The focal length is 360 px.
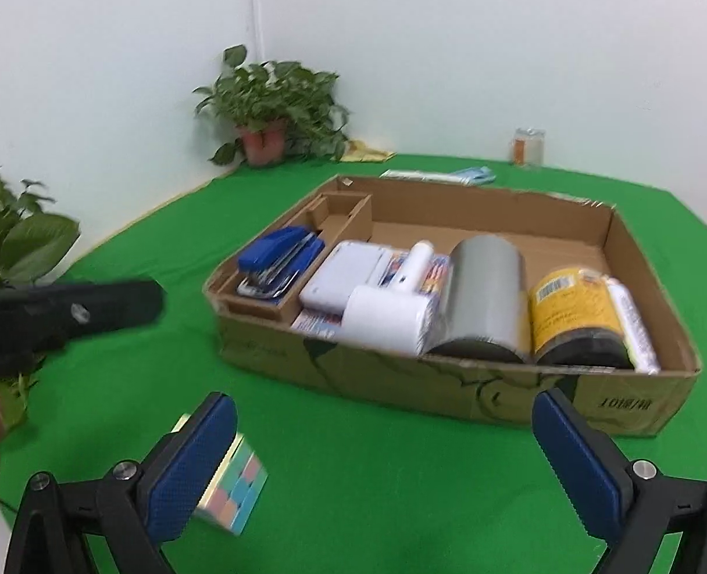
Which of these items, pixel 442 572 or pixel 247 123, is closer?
pixel 442 572

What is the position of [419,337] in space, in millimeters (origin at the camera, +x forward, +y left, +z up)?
(258, -48, -37)

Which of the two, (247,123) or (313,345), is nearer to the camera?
(313,345)

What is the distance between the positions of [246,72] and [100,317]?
1.018 metres

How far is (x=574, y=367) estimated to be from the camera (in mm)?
219

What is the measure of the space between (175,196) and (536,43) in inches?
43.50

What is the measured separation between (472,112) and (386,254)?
0.747 m

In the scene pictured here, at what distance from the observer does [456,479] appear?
23.6 centimetres

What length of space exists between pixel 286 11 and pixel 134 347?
111.1cm

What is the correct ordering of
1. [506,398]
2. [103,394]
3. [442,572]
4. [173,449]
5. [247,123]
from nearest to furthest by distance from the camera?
[173,449]
[442,572]
[506,398]
[103,394]
[247,123]

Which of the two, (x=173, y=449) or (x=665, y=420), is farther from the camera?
(x=665, y=420)

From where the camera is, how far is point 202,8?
78.3 centimetres

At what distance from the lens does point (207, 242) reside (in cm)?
62.7

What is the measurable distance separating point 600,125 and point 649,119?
0.164m

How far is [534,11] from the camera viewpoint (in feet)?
2.176

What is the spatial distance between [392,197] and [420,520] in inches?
18.41

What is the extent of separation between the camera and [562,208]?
0.460 m

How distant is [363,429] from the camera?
0.936 ft

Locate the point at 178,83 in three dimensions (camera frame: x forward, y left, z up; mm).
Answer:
(832, 514, 583)

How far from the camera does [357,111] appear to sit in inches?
40.73

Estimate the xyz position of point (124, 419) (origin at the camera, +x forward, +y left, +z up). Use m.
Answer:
(0.302, 0.240, -0.135)

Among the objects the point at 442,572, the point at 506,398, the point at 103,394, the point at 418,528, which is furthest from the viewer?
the point at 103,394

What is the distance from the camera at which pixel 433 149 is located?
1011mm
